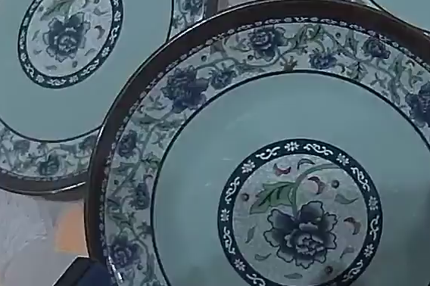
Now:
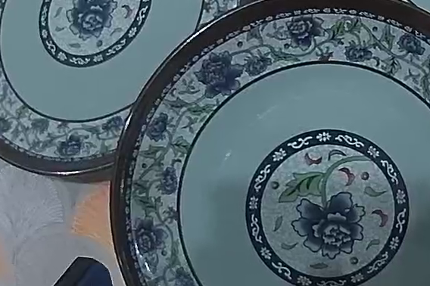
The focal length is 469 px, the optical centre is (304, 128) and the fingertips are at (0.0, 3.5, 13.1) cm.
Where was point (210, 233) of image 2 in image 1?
[184, 246]
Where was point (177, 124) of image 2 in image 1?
[147, 140]
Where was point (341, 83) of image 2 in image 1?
[307, 92]
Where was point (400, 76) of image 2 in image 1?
[367, 81]
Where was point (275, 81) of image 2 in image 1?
[241, 93]
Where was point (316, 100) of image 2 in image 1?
[283, 110]
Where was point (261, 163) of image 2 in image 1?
[230, 176]
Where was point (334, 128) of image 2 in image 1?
[302, 137]
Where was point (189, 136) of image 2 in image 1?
[159, 152]
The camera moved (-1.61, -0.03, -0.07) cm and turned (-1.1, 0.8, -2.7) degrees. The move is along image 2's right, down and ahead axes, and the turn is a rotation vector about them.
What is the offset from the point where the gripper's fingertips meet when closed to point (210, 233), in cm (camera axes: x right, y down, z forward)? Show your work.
In image 1: (184, 246)
Lens distortion: small
Without the rotation = (184, 246) rotated by (1.1, -0.8, 2.7) degrees = (172, 231)
Parallax in x = 172 - 210 = -38 px
Pixels from centre = 172 - 304 = -132 px
Depth = (focal length × move right - pixels from centre × move ahead) / parallax = (469 × (-1.61) - (-132) × (-0.07)) / (-38) = (-755.09 - 9.24) / (-38) = -764.33 / (-38) = 20.1 cm
Right of the camera ≈ -4.2 cm
Down from the camera ≈ 4.6 cm
From the fingertips = (right, down, depth) - fingertips = (-4.2, 4.6, 20.1) - (0.0, 3.5, 13.1) = (-4.2, 1.1, 7.0) cm
Between the fingers? no
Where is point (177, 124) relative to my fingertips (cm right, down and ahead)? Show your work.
In image 1: (147, 140)
Lens distortion: too large to triangulate
Depth ≈ 18.9 cm
Right of the camera ≈ -5.3 cm
Down from the camera ≈ -0.2 cm
From the fingertips = (right, down, depth) - fingertips = (-5.3, -0.2, 18.9) - (0.0, 3.5, 13.1) = (-5.3, -3.7, 5.8) cm
Between the fingers? no
